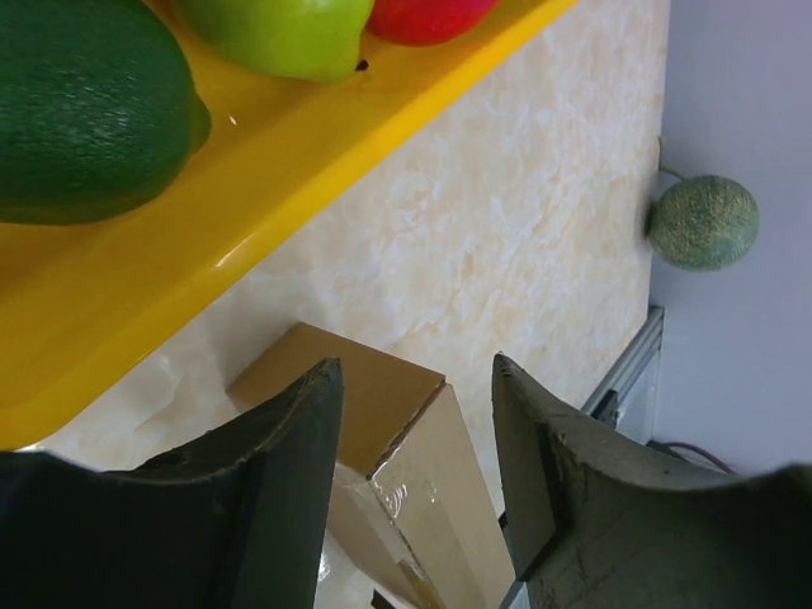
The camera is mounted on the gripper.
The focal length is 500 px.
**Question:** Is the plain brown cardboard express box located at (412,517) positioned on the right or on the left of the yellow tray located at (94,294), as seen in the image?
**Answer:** Right

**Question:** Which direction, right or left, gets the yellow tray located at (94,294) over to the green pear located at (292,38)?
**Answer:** Right

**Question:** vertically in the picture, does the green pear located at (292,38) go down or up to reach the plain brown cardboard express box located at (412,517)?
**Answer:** Down

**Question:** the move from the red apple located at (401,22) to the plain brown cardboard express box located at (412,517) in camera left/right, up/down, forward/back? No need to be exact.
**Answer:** Right: 0 centimeters / down: 20 centimeters / back: 1 centimeter

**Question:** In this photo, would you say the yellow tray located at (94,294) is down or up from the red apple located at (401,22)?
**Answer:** Down

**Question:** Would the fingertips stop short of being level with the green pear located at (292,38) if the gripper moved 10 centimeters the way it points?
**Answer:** No

